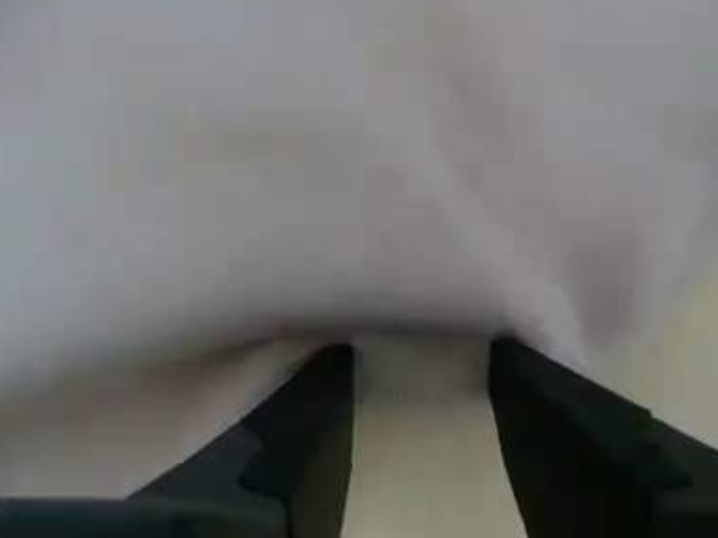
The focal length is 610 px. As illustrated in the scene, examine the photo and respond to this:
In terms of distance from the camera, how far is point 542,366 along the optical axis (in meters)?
0.093

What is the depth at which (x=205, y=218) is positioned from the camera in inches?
4.28

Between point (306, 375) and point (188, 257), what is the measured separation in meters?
0.036

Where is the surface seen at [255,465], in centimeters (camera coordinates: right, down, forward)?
(-1.1, 2.0, 6.2)

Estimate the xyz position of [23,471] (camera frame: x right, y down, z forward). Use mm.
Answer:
(-64, 39, 116)

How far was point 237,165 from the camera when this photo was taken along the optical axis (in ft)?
0.353

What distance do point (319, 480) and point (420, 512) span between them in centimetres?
6.0

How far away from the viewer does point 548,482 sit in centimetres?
8.0

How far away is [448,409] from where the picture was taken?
0.119 m

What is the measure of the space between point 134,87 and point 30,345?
1.95 inches

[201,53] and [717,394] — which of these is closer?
[201,53]

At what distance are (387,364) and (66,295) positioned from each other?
0.195 feet

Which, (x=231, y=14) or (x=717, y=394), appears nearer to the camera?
(x=231, y=14)

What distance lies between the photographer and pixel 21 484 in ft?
0.380

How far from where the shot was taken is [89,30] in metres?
0.104

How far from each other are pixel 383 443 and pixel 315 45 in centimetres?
7.6

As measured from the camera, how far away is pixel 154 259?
10.9cm

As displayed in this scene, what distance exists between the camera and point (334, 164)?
4.27 inches

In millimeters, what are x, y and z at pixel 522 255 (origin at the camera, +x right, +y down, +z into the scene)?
(31, -2, 113)
